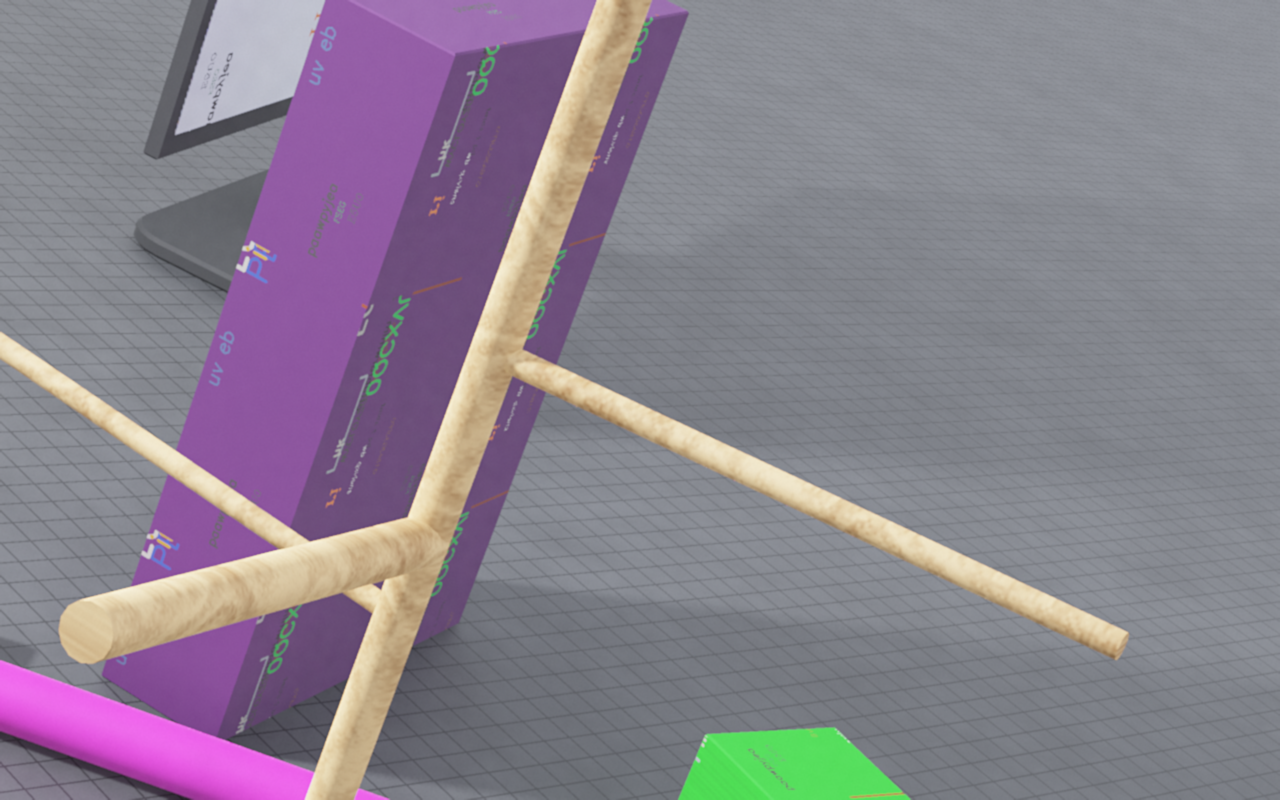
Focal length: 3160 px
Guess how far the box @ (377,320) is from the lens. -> 1.18m
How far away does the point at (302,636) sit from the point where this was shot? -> 1.26m
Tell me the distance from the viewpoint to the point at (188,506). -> 1.22m
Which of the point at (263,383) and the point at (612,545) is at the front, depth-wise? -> the point at (263,383)
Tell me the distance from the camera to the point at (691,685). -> 1.44m
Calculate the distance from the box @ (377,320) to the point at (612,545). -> 0.38m
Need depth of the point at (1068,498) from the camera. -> 1.82m
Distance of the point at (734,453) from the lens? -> 0.63m
